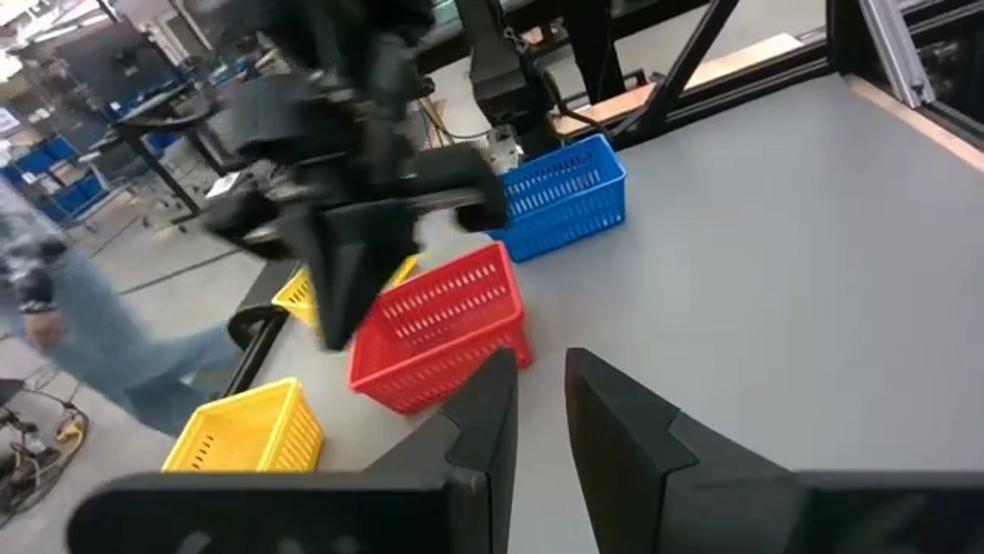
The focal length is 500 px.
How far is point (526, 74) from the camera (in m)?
0.567
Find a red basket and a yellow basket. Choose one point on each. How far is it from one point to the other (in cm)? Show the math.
Red basket: pixel (446, 317), depth ≈ 51.6 cm
Yellow basket: pixel (251, 431), depth ≈ 49.3 cm
Gap in the image plane ≈ 22.3 cm
Depth gap = 51.6 − 49.3 = 2.3 cm
Total distance = √(gap in the image plane² + depth gap²) = √(22.3² + 2.3²) = 22.4 cm
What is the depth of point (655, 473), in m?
0.060
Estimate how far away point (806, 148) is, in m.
0.514
